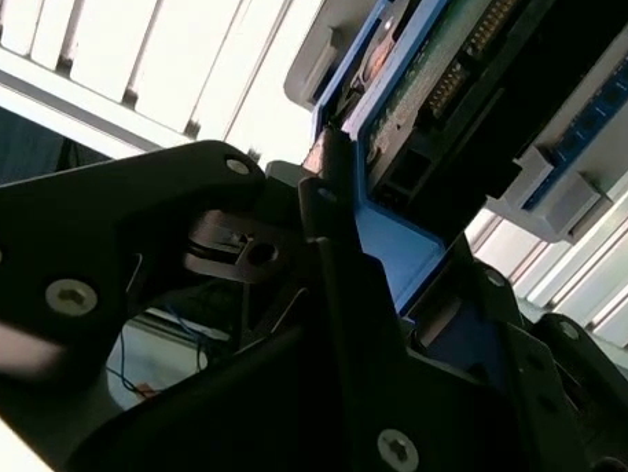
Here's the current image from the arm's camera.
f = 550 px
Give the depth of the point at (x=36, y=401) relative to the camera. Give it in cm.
Approx. 6.7 cm
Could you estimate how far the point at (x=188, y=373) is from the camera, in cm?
Approx. 139.0 cm
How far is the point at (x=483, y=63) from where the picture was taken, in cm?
Approx. 10.3 cm
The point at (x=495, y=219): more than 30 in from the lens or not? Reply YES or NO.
NO
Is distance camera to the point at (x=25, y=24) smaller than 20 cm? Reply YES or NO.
NO
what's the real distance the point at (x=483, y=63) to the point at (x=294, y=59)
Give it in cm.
Approx. 21.7 cm
